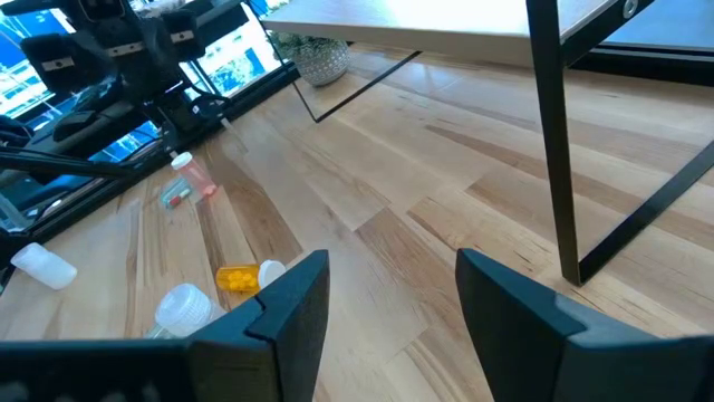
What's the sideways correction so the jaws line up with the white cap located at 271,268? left 8.6 centimetres
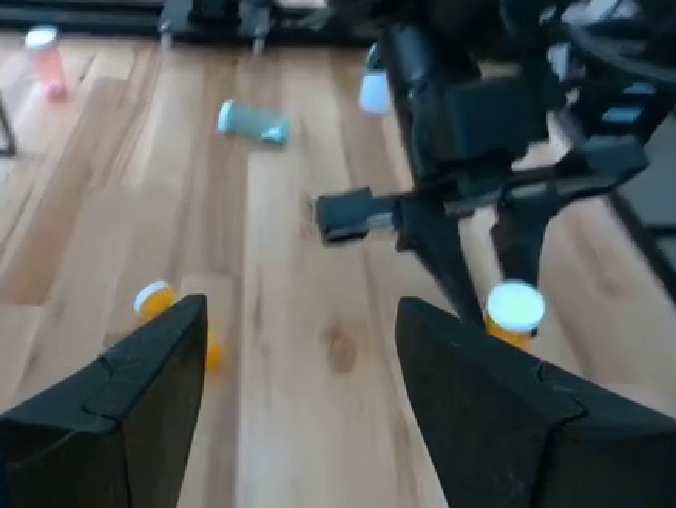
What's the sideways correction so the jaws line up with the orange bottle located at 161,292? left 7.6 centimetres
